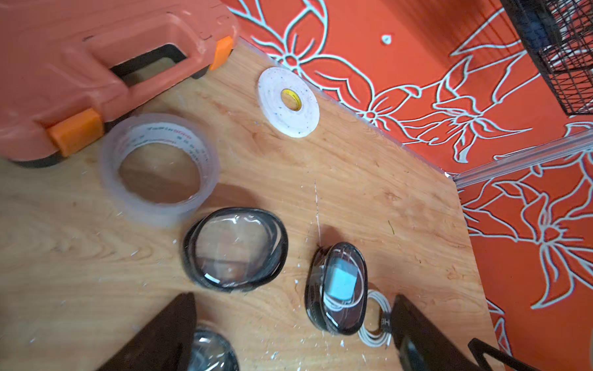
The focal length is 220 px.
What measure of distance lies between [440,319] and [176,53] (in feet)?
1.97

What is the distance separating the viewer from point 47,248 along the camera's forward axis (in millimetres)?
172

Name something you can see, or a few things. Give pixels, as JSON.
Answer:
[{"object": "clear tape roll", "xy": [159, 168]}]

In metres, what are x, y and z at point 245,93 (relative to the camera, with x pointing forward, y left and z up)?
(0.333, 0.077, 0.131)

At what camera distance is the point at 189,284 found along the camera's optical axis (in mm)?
219

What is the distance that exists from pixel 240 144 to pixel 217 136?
0.03 meters

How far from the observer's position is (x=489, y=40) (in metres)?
0.38

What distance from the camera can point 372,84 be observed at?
461mm

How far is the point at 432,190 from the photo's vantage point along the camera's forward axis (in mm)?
597

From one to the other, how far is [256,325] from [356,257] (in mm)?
153

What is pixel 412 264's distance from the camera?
0.44 metres

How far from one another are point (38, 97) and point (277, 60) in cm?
32.5

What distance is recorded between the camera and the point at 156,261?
0.21m

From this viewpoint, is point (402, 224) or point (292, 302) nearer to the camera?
point (292, 302)

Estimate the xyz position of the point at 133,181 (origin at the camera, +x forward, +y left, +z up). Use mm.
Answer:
(217, 160, 4)

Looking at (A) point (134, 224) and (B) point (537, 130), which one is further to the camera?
(B) point (537, 130)

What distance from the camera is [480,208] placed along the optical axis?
70.9 cm

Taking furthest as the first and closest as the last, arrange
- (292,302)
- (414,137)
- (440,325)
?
(414,137)
(440,325)
(292,302)
